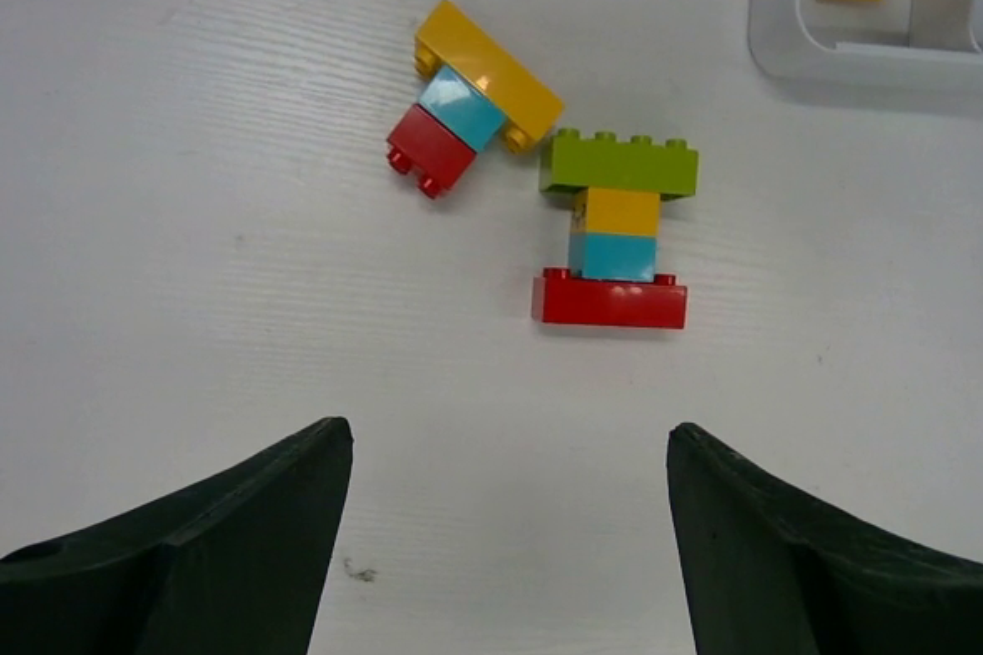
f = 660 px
gripper needs to avoid the white tray at pixel <967, 22> — move left or right?
a) left
b) right
a
With respect to the wide lime green brick at pixel <577, 164>, is the white tray at pixel <967, 22> on the right or the left as seen in the photo?
a) left
b) right
b
is the white tray at pixel <967, 22> left or right of the red lego at pixel <562, 298> in this picture?
a) left
b) right
b
Considering only the image's vertical axis, to reach the red lego at pixel <562, 298>, which way does the wide lime green brick at pixel <577, 164> need to move?
a) up
b) down
b
In the image, to move the red lego at pixel <562, 298> to the white tray at pixel <967, 22>, is the direction down or up?
a) up
b) down
a
